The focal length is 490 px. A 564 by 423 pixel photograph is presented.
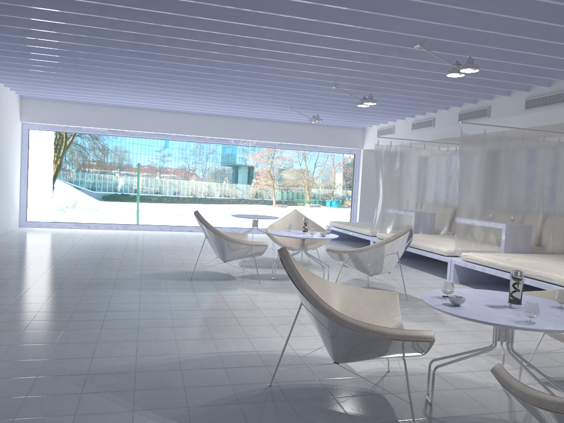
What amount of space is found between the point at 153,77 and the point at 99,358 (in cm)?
471

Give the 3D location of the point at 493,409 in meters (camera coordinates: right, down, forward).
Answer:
(1.09, 1.02, 2.50)

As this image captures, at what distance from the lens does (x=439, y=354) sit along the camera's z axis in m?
3.32

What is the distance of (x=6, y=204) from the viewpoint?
850cm

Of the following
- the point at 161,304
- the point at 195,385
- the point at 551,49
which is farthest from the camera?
the point at 551,49

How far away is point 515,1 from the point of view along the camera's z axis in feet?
12.1

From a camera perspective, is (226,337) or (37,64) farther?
(37,64)

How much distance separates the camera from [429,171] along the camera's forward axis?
839 centimetres

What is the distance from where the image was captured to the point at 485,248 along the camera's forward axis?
243 inches

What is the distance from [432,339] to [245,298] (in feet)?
8.68

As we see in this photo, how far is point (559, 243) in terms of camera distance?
6.45m

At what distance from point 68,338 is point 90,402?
1017mm

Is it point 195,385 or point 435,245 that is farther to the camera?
point 435,245

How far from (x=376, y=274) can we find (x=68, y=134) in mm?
8661

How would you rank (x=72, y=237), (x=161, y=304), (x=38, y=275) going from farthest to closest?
(x=72, y=237), (x=38, y=275), (x=161, y=304)

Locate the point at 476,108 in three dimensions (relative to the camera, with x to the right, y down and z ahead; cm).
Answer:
(289, -154, 727)

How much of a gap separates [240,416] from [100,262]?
4359mm

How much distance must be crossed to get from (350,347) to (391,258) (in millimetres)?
2821

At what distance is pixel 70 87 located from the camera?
26.3 feet

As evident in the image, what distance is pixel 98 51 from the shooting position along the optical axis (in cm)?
552

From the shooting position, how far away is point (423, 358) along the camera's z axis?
322 centimetres

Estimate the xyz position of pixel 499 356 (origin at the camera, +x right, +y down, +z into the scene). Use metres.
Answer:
(1.50, 0.99, 3.35)

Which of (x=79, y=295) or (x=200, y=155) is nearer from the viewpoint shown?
(x=79, y=295)
